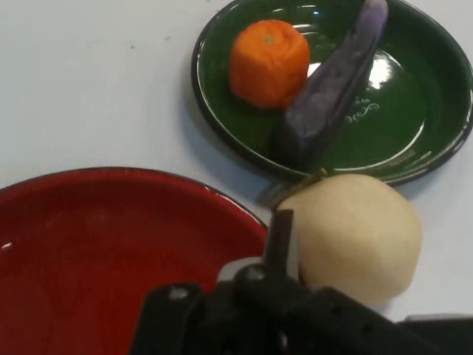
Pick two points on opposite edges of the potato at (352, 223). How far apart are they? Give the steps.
Actual size ≈ 8.1 cm
Edges: (337, 175), (380, 307)
Apparent size = √((380 - 337)² + (307 - 175)²) = 139 px
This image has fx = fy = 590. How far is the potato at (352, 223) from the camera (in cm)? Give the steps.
Distance = focal length × actual size / apparent size = 590 × 8.1 / 139 = 34.4 cm
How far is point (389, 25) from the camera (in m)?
0.54
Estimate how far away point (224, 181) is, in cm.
42.1
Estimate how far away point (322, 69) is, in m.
0.45
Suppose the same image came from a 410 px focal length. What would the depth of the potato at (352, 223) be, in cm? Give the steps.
Distance = focal length × actual size / apparent size = 410 × 8.1 / 139 = 23.9 cm
